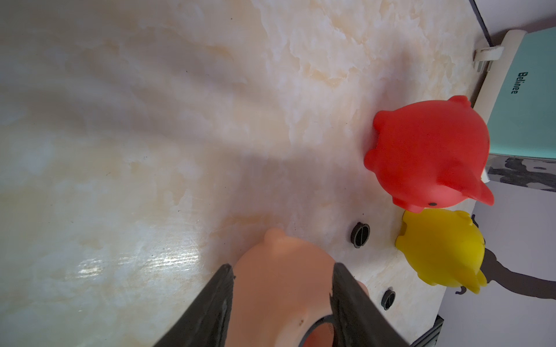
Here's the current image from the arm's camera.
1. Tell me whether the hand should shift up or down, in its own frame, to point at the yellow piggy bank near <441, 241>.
Down.
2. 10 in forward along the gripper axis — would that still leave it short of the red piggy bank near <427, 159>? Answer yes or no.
No.
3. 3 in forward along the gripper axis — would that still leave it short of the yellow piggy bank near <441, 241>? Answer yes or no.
Yes.
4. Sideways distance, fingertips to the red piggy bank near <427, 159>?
Right 14.4 cm.
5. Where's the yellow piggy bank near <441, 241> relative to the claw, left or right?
Right.
